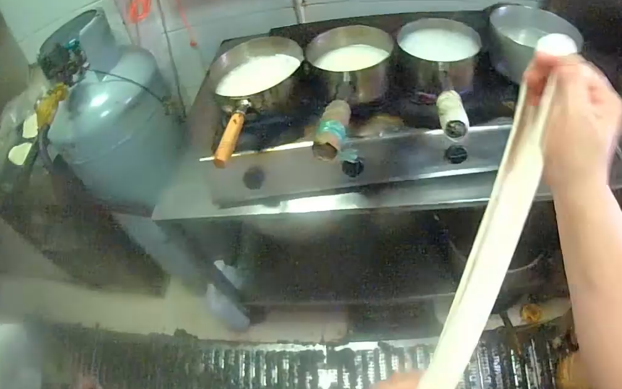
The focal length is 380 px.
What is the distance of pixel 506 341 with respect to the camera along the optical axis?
118.4 centimetres

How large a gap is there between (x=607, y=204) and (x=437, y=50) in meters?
0.580

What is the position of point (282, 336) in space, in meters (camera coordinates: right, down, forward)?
(-0.130, 0.549, 1.429)

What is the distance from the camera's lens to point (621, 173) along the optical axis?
2.459 ft

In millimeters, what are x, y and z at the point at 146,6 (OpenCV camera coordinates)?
(-612, -639, 1140)

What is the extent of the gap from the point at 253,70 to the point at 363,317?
3.103 feet

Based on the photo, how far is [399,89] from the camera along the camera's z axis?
774 millimetres

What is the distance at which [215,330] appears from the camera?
1423 millimetres

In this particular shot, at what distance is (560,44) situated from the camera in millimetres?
263

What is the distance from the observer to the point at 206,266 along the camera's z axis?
1.270 m

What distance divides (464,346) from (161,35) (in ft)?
4.417

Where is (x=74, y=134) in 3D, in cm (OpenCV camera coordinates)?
(-64.9, -15.7, 87.5)

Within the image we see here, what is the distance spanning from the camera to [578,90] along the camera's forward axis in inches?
9.15

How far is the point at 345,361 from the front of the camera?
1.318 metres

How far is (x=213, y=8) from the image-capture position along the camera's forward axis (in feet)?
4.129
